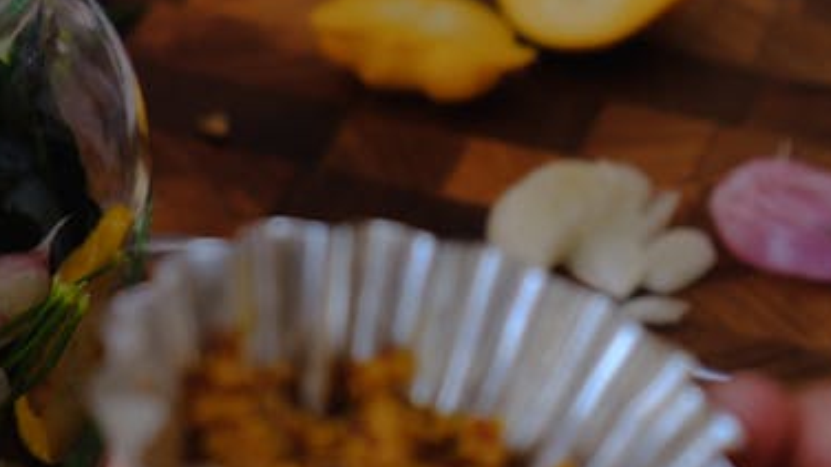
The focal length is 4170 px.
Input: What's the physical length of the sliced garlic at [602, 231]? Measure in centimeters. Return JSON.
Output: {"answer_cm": 3.5}
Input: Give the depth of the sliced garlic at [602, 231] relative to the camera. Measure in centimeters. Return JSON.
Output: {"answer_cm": 67.5}
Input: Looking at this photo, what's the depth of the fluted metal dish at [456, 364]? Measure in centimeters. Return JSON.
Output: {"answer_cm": 51.6}
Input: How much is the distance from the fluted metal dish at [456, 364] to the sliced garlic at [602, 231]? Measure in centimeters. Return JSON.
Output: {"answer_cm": 16.2}
